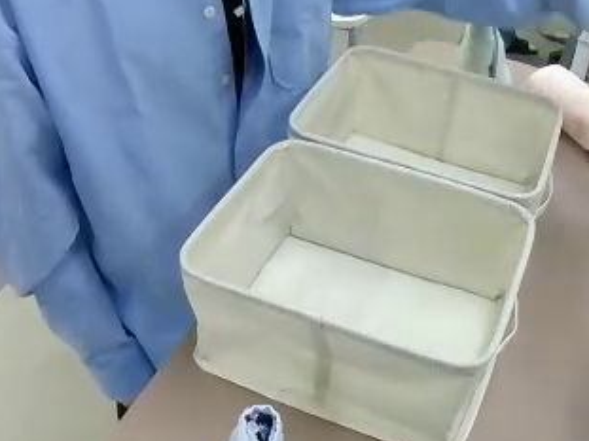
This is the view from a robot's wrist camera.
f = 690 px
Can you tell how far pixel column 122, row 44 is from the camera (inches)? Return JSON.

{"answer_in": 22.4}

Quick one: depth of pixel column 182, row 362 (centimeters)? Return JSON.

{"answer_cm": 67.0}

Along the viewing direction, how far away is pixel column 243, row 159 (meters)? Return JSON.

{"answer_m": 0.742}

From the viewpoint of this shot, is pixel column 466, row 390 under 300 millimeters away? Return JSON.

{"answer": false}

